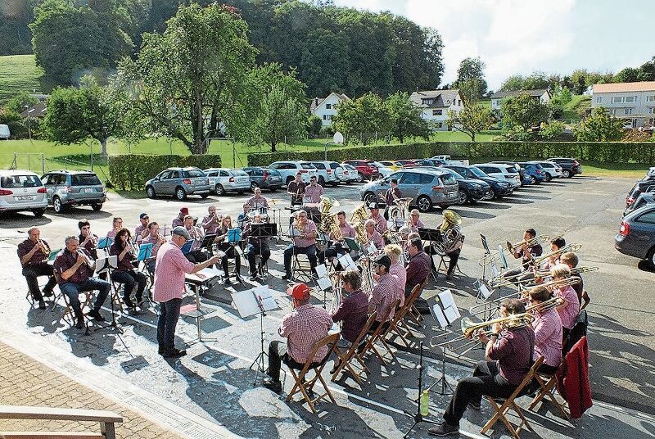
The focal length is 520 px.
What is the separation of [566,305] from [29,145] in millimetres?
60016

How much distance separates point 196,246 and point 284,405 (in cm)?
613

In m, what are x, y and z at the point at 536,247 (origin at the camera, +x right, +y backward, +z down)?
(4.41, -10.96, 0.60)

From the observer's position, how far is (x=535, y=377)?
5957 millimetres

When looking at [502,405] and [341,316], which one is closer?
[502,405]

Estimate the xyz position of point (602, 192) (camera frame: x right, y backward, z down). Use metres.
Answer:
(16.76, -31.73, -1.67)

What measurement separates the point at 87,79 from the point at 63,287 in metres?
61.4

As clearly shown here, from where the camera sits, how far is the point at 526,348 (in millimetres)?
5594

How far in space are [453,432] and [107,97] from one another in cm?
3868

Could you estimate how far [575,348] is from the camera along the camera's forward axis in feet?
19.1

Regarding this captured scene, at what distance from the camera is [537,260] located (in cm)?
944

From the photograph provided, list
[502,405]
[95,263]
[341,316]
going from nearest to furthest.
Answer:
[502,405] → [341,316] → [95,263]

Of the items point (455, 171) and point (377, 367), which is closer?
point (377, 367)

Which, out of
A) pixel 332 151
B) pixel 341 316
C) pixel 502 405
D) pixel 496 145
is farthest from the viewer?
pixel 496 145

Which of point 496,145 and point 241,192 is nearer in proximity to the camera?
point 241,192

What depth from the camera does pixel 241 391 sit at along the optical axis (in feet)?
22.4

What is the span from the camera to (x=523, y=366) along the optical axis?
5.62 metres

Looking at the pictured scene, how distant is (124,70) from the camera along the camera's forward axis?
3616 centimetres

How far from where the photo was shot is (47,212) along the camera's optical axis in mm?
22594

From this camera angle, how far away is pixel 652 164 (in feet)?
165

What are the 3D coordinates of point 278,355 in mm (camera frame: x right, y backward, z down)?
(-633, -6758, 1772)

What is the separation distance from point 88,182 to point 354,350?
19.6 meters

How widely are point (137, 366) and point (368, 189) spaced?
18006mm
